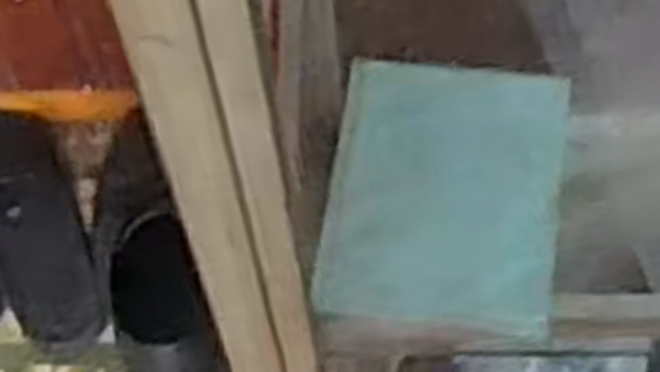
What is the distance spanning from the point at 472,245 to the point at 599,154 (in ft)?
0.328

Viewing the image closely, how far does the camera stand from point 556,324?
668 millimetres

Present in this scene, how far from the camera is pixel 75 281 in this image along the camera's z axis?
1173 millimetres

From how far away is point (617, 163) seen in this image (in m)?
0.729

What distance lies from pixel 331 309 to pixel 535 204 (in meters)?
0.119

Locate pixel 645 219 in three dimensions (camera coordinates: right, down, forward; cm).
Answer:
(16.8, 1.8, 72.4)

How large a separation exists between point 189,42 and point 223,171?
0.243 ft

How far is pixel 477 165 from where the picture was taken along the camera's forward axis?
2.325ft

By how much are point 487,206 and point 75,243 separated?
57.2 cm

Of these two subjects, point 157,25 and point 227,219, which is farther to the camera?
point 227,219

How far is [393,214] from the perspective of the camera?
699 mm

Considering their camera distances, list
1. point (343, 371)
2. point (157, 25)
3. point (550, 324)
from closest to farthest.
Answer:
1. point (157, 25)
2. point (550, 324)
3. point (343, 371)

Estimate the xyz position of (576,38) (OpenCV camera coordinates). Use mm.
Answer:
(134, -80, 738)

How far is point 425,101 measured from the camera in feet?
2.413

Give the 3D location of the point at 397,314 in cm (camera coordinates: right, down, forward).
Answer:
(3.3, 6.3, 66.2)

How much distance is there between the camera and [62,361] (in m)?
1.154

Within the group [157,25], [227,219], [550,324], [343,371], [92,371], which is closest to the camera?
[157,25]

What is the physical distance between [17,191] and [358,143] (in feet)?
1.783

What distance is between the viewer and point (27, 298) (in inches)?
46.21

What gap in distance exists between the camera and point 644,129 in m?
0.723
